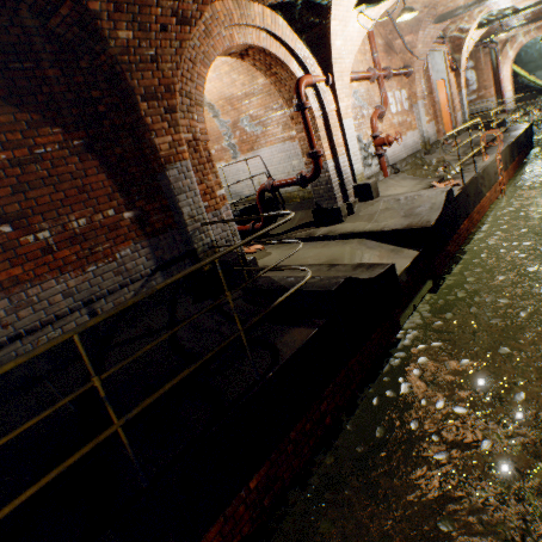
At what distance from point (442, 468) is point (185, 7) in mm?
8558

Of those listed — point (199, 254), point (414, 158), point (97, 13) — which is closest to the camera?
point (97, 13)

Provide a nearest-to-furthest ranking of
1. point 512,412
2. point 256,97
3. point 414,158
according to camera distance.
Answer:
point 512,412
point 256,97
point 414,158

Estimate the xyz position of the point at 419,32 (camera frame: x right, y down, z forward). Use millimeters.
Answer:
(4422, -7073, 10444)

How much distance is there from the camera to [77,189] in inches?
189

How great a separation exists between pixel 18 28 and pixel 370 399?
627 centimetres

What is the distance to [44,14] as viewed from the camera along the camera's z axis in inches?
172

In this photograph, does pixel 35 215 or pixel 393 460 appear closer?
pixel 35 215

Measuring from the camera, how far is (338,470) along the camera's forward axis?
4819mm

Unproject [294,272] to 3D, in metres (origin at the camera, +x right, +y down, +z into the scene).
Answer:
(0.44, 0.01, 6.68)

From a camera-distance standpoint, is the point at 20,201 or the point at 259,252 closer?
the point at 20,201

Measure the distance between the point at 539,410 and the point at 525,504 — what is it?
7.75ft

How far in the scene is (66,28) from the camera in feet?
14.6

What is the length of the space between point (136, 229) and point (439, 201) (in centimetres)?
581

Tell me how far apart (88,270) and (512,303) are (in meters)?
11.7

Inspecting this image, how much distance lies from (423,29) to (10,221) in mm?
11614

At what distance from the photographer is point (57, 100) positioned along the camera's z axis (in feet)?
15.2

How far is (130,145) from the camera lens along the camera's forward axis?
5.27 metres

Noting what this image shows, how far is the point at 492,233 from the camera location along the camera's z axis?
34.6ft

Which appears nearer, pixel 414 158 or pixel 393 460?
pixel 393 460

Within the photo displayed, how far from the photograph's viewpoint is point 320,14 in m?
7.07

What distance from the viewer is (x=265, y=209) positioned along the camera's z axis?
9.66m

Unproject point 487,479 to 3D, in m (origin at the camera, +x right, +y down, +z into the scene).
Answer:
(4.04, 3.83, 7.06)
